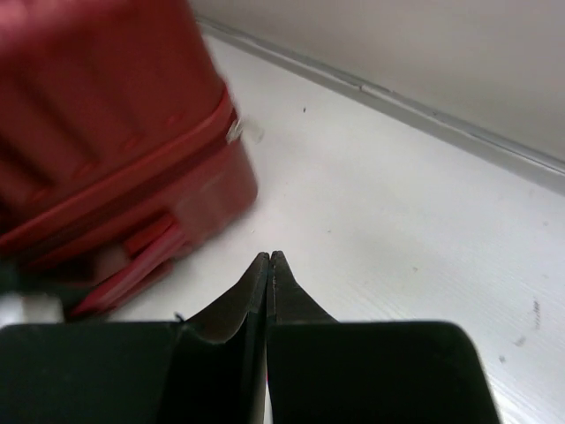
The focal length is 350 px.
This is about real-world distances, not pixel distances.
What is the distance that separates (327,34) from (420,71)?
0.134 meters

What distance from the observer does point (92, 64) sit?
0.603 ft

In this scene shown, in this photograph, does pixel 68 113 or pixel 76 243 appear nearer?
pixel 68 113

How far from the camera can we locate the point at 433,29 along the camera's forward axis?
1.174ft

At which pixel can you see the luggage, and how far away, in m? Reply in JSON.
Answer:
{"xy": [106, 132], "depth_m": 0.210}

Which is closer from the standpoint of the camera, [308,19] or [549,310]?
[549,310]

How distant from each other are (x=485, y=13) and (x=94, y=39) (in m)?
0.328

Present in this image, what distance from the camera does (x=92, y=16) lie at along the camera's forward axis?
0.172 meters

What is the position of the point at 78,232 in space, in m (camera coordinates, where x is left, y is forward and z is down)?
(0.141, 0.238, 0.012)

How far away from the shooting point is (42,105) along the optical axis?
182mm

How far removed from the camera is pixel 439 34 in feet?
1.174

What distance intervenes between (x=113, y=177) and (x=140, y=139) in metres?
0.032

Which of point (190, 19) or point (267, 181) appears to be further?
point (267, 181)

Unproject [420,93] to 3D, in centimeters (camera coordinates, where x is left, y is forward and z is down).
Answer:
(-16.4, 41.8, -14.6)

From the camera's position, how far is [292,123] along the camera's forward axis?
433mm

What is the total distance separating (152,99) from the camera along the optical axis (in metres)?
0.214

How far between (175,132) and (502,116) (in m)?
0.340

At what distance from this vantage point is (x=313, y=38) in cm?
47.4
